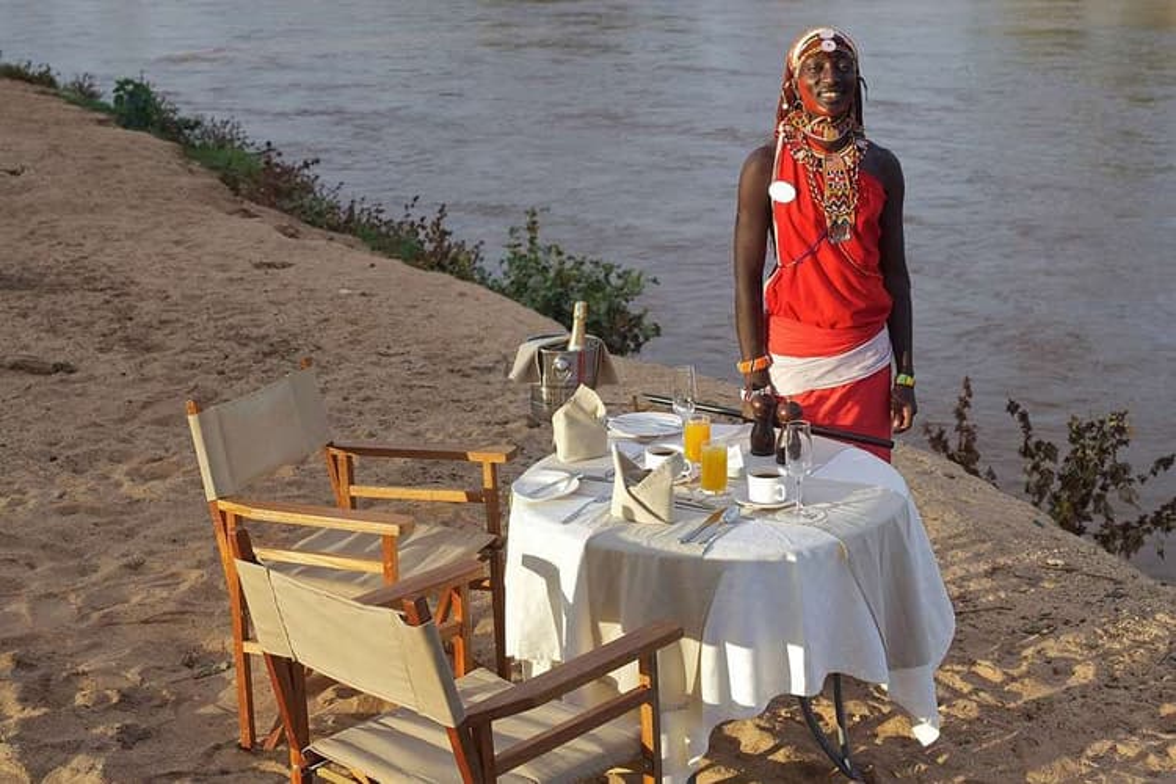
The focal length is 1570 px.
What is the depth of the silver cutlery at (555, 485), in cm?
409.2
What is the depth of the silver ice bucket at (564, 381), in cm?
477.3
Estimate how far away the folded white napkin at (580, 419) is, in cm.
430.5
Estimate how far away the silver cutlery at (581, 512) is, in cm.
394.4
